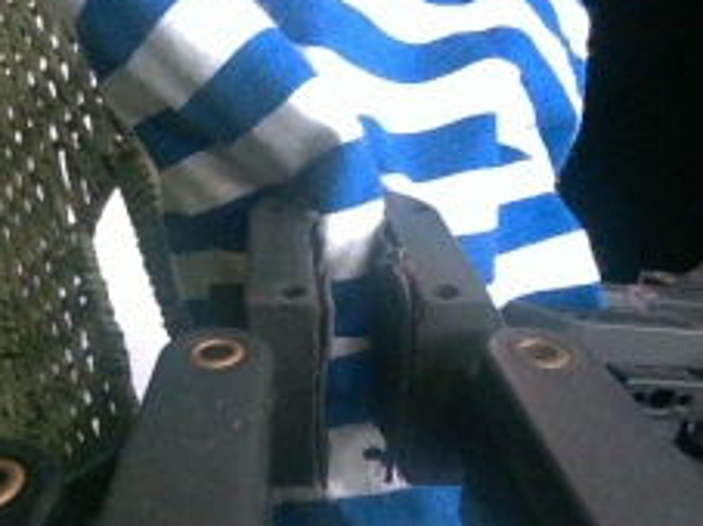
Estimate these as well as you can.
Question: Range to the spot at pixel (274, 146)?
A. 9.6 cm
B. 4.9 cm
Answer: A.

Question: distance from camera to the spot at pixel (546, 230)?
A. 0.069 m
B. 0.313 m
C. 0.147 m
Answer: C.

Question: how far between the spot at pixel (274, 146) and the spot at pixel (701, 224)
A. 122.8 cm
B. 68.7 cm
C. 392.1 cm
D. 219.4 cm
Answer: A.

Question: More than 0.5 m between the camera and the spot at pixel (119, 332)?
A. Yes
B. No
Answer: B.

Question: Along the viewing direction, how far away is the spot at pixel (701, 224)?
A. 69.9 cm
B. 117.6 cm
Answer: B.

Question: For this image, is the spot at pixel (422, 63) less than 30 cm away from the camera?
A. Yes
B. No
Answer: A.

